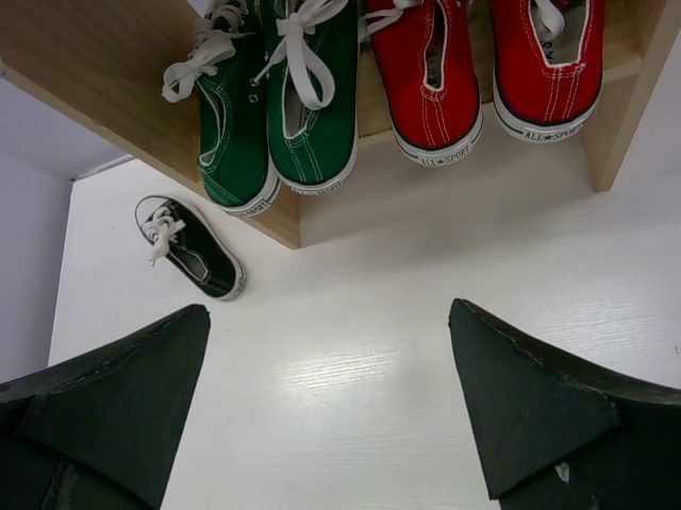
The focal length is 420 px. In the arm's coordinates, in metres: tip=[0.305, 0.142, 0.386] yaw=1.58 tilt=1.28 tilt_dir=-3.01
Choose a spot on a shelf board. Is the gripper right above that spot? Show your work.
Shelf board: at (623, 48)
Where the gripper would land: (473, 388)
Error right in the picture ~ 0.155 m
Error up in the picture ~ 0.195 m
Picture right, in the arm's axes = (cos(yaw), sin(yaw)) = (cos(1.58), sin(1.58)) = (-0.009, 1.000)
Picture up, in the arm's axes = (-sin(yaw), cos(yaw)) = (-1.000, -0.009)
Move = error right * picture right + error up * picture up = 0.155 * (-0.009, 1.000) + 0.195 * (-1.000, -0.009) = (-0.196, 0.153) m
New position = tip + move = (0.305, 0.142) + (-0.196, 0.153) = (0.109, 0.295) m
Distance to move = sqrt((-0.196)**2 + 0.153**2) = 0.249 m
Lined up (within 0.02 m)? 0.249 >= 0.02, so no
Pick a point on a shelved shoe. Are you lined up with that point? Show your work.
Shelved shoe: at (549, 47)
Where the gripper would land: (473, 388)
Error right in the picture ~ 0.104 m
Error up in the picture ~ 0.166 m
Picture right, in the arm's axes = (cos(yaw), sin(yaw)) = (cos(1.58), sin(1.58)) = (-0.009, 1.000)
Picture up, in the arm's axes = (-sin(yaw), cos(yaw)) = (-1.000, -0.009)
Move = error right * picture right + error up * picture up = 0.104 * (-0.009, 1.000) + 0.166 * (-1.000, -0.009) = (-0.167, 0.103) m
New position = tip + move = (0.305, 0.142) + (-0.167, 0.103) = (0.138, 0.245) m
Distance to move = sqrt((-0.167)**2 + 0.103**2) = 0.196 m
Lined up (within 0.02 m)? 0.196 >= 0.02, so no
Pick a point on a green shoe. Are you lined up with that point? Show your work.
Green shoe: at (311, 34)
Where the gripper would land: (473, 388)
Error right in the picture ~ -0.039 m
Error up in the picture ~ 0.215 m
Picture right, in the arm's axes = (cos(yaw), sin(yaw)) = (cos(1.58), sin(1.58)) = (-0.009, 1.000)
Picture up, in the arm's axes = (-sin(yaw), cos(yaw)) = (-1.000, -0.009)
Move = error right * picture right + error up * picture up = -0.039 * (-0.009, 1.000) + 0.215 * (-1.000, -0.009) = (-0.215, -0.041) m
New position = tip + move = (0.305, 0.142) + (-0.215, -0.041) = (0.090, 0.101) m
Distance to move = sqrt((-0.215)**2 + (-0.041)**2) = 0.219 m
Lined up (within 0.02 m)? 0.219 >= 0.02, so no
